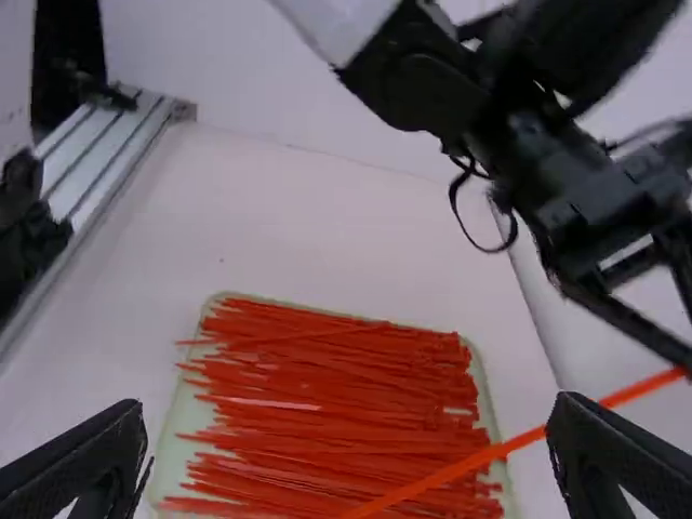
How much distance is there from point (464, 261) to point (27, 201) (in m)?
0.618

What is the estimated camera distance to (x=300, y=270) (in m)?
0.619

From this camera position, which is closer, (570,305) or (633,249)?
(633,249)

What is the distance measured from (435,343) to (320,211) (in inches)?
11.79

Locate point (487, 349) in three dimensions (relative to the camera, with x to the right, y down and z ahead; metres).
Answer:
(0.202, 0.123, 0.613)

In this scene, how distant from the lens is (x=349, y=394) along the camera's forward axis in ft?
1.617

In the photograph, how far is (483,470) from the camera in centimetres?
47.2

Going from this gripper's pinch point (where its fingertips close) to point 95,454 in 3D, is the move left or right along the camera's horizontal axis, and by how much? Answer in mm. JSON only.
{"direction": "left", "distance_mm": 46}

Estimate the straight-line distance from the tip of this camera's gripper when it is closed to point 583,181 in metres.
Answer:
0.189

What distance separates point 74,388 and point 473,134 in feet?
1.422

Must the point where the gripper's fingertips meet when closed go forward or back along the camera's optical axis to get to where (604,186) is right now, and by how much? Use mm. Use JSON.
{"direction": "forward", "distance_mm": 100}

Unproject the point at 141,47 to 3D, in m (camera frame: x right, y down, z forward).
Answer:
(-0.356, -0.376, 0.725)

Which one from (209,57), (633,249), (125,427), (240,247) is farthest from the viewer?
(209,57)

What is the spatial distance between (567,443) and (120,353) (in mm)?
473

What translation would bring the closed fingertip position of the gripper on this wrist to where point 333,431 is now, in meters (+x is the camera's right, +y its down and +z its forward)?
(-0.015, 0.145, 0.360)

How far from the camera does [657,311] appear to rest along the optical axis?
50.8 cm

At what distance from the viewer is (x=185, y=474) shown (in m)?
0.393

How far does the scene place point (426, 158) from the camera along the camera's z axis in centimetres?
87.5

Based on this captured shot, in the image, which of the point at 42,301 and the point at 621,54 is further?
the point at 42,301

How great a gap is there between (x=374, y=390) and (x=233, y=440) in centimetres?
17.0

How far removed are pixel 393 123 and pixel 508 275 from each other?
57.6 cm

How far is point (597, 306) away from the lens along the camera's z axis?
0.211 metres

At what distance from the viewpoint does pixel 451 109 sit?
0.239 meters

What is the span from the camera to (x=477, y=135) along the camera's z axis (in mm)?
260

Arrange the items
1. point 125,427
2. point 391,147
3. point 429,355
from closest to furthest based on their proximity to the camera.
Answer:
point 125,427
point 429,355
point 391,147

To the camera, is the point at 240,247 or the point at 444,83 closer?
the point at 444,83

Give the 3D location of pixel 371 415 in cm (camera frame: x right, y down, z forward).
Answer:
(2.7, 17.2, 48.1)
